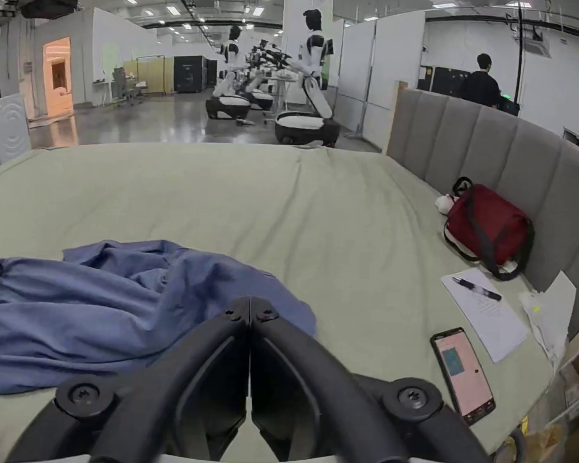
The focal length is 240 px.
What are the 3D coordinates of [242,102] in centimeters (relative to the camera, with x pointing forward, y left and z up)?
(325.8, 69.2, 199.4)

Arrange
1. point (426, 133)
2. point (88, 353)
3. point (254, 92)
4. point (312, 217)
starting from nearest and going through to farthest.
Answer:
point (88, 353), point (312, 217), point (426, 133), point (254, 92)

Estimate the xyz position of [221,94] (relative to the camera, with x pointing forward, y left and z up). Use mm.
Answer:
(3205, 1024, 2159)

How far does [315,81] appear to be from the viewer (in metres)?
2.135

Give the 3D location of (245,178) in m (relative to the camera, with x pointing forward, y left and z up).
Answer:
(0.674, 0.127, 0.155)

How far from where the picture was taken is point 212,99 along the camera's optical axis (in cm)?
313.6

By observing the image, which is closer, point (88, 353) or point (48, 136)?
point (88, 353)

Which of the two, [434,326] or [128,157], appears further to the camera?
[128,157]

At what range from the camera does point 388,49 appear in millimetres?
2185

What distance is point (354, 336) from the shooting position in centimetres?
31.6

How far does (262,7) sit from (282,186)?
8404mm

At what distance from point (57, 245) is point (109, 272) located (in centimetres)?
19.0

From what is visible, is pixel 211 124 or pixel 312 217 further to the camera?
pixel 211 124

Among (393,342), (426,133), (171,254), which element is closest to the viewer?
(393,342)

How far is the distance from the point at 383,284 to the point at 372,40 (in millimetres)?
3471

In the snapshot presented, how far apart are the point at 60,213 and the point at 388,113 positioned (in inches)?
121.80

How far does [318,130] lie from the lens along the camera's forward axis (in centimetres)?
228.6

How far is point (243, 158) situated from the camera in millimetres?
814

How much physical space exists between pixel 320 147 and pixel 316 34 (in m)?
1.687

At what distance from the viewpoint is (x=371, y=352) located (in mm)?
296

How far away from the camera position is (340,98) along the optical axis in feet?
11.616

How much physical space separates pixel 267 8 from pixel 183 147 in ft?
26.682

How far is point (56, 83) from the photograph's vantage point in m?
3.602
